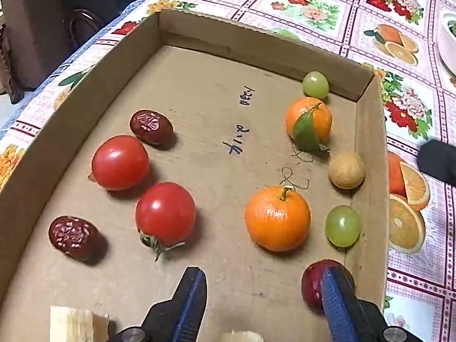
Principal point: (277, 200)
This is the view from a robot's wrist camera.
- Give the wrinkled red date's coordinates in the camera frame, in metres, with axes x right, y up, z backward.
= (-0.100, -0.023, -0.144)
- position of the green grape wrt camera, x right, y up, z backward, units metres?
= (0.047, -0.019, -0.184)
